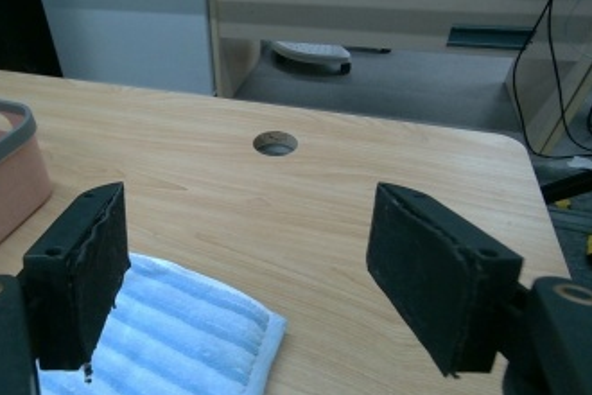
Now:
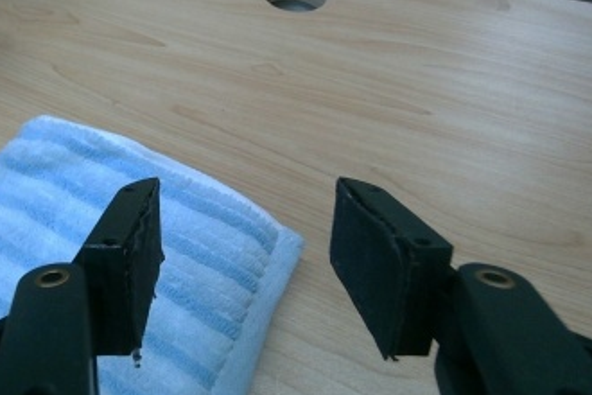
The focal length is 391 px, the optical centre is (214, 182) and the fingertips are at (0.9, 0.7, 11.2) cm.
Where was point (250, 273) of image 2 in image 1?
[252, 343]
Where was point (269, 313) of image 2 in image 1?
[268, 368]
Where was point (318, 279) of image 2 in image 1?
[300, 347]
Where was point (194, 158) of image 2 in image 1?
[212, 270]
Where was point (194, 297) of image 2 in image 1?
[219, 361]
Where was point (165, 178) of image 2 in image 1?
[196, 285]
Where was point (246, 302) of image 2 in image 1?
[251, 361]
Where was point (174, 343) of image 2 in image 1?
[209, 391]
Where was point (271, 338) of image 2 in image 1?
[269, 387]
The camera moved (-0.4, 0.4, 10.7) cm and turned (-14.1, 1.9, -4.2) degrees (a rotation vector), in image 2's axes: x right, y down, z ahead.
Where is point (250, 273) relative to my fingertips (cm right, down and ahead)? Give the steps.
Match in image 1: (252, 343)
Lens distortion: small
Corrected for the turn = (252, 343) rotated by (14.1, -1.9, 4.2) degrees = (229, 240)
Disparity in y = 240 - 273 = -33 px
Pixels from centre = 240 - 182 = 58 px
Depth = (focal length * move down - pixels from centre * move ahead) / disparity = (391 * 0.4 - 58 * 10.7) / (-33) = (156.4 - 620.6) / (-33) = -464.2 / (-33) = 14.1 cm
Right of the camera = (x - centre x) * depth / focal length = (250 - 214) * 14.1 / 391 = 1.3 cm
Down from the camera = (y - centre y) * depth / focal length = (273 - 182) * 14.1 / 391 = 3.3 cm
Offset = (right, down, depth) - fingertips = (1.3, 3.3, 14.1) - (0.9, 0.7, 11.2) = (0.4, 2.6, 2.9) cm
Would the fingertips close on that exact spot? no
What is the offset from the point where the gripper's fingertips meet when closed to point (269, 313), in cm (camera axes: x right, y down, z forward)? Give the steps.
Match in image 1: (268, 368)
Lens distortion: small
Corrected for the turn = (268, 368) rotated by (14.1, -1.9, 4.2) degrees = (242, 263)
Disparity in y = 263 - 313 = -50 px
Pixels from centre = 263 - 182 = 81 px
Depth = (focal length * move down - pixels from centre * move ahead) / disparity = (391 * 0.4 - 81 * 10.7) / (-50) = (156.4 - 866.7) / (-50) = -710.3 / (-50) = 14.2 cm
Right of the camera = (x - centre x) * depth / focal length = (269 - 214) * 14.2 / 391 = 2.0 cm
Down from the camera = (y - centre y) * depth / focal length = (313 - 182) * 14.2 / 391 = 4.8 cm
Offset = (right, down, depth) - fingertips = (2.0, 4.8, 14.2) - (0.9, 0.7, 11.2) = (1.1, 4.1, 3.0) cm
Would the fingertips close on that exact spot? no
